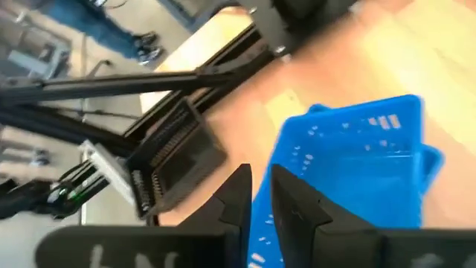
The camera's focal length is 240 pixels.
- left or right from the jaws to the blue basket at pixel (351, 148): right
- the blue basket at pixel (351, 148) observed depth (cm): 23
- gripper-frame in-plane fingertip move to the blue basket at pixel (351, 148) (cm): right 10, down 4
